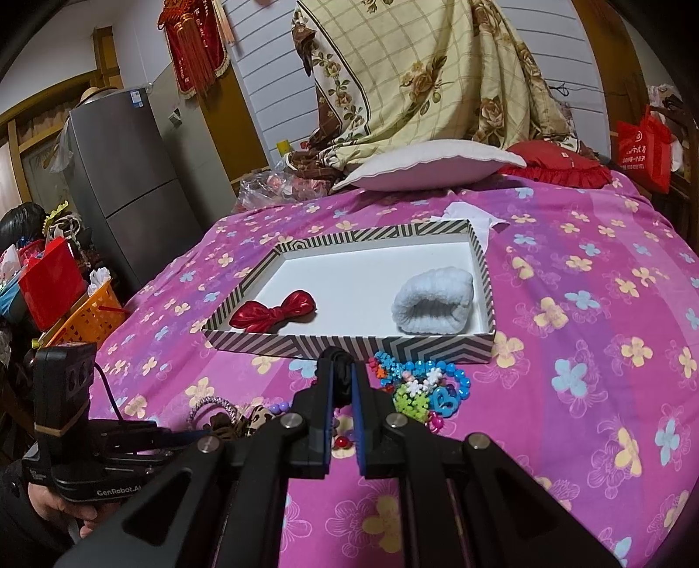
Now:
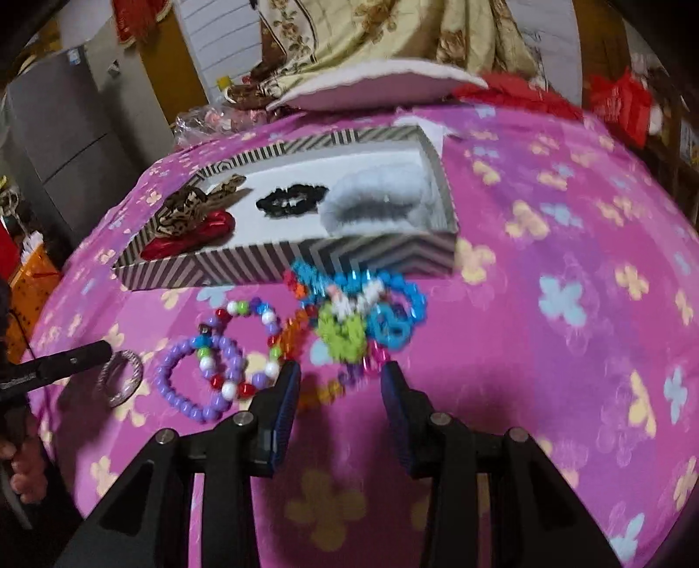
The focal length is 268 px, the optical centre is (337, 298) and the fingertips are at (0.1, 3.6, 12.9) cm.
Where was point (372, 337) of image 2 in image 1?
[432, 408]
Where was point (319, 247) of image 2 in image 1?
[397, 343]
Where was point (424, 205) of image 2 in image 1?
[463, 306]
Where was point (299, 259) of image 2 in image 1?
[381, 350]
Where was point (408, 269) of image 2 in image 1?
[458, 358]
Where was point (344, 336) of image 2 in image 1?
[413, 407]
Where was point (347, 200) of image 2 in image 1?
[410, 302]
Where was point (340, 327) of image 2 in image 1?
[411, 401]
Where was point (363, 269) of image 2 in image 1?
[427, 359]
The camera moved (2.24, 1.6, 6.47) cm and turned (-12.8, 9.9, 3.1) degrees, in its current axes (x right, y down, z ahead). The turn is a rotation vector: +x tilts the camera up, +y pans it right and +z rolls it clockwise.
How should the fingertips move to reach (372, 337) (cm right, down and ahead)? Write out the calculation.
Match in image 1: (432, 408)
Lens distortion: too large to triangulate
Depth ~ 13.3 cm
Right of the camera = (x - centre x) * depth / focal length = (372 - 337) * 13.3 / 268 = 1.7 cm
Down from the camera = (y - centre y) * depth / focal length = (337 - 298) * 13.3 / 268 = 1.9 cm
From the fingertips = (right, down, depth) - fingertips = (1.7, 1.9, 13.3) - (0.1, 3.6, 12.9) = (1.6, -1.7, 0.4) cm
Between the fingers? maybe
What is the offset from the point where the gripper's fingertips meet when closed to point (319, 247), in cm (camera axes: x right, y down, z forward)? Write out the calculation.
Match in image 1: (397, 343)
Lens distortion: too large to triangulate
Depth ~ 15.3 cm
Right of the camera = (x - centre x) * depth / focal length = (319 - 337) * 15.3 / 268 = -1.0 cm
Down from the camera = (y - centre y) * depth / focal length = (247 - 298) * 15.3 / 268 = -2.9 cm
From the fingertips = (right, down, depth) - fingertips = (-1.0, -2.9, 15.3) - (0.1, 3.6, 12.9) = (-1.1, -6.5, 2.4) cm
Between the fingers? no
